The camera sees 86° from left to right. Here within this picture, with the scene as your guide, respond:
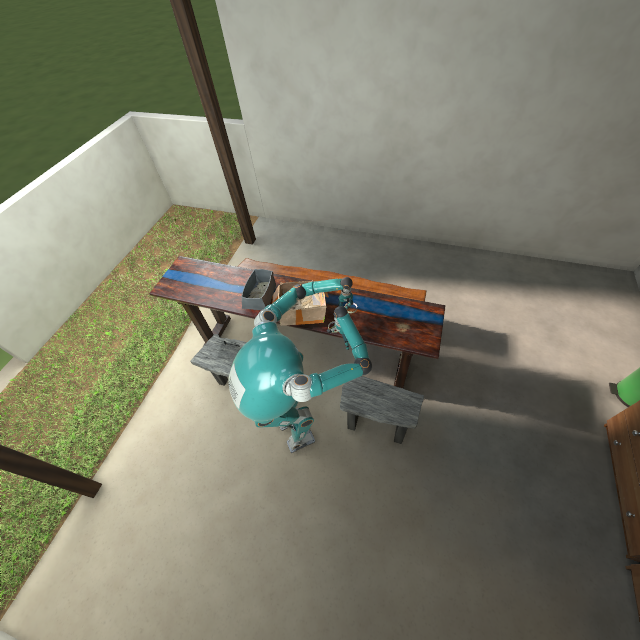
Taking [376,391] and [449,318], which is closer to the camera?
[376,391]

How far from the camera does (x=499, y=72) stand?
247.6 centimetres

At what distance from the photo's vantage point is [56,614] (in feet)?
6.760

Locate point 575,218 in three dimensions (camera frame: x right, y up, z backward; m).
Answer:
(2.316, 0.920, -3.120)

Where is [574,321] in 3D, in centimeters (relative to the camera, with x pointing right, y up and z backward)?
(225.4, -1.3, -304.9)

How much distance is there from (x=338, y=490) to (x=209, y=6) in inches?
594.28

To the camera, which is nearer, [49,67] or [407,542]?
[407,542]

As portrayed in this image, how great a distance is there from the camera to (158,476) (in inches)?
98.33

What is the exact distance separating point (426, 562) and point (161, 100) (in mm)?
8367

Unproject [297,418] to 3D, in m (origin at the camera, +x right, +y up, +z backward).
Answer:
(-0.139, -0.610, -2.133)

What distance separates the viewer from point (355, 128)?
3.088 meters

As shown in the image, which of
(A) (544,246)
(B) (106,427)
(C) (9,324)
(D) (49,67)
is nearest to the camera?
(B) (106,427)

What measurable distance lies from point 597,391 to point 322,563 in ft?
7.831

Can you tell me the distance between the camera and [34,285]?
309.4cm

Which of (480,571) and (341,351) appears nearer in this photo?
(480,571)

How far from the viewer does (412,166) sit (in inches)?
126.01

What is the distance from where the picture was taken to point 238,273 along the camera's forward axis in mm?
2632

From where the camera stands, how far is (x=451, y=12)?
2.307 m

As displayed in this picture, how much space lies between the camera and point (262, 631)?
195.1 cm

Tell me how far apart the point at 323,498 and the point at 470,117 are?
3.093 m

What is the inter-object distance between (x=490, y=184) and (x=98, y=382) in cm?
389.3

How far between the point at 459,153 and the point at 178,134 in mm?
2875

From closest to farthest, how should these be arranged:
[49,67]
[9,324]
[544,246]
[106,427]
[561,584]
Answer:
[561,584] → [106,427] → [9,324] → [544,246] → [49,67]
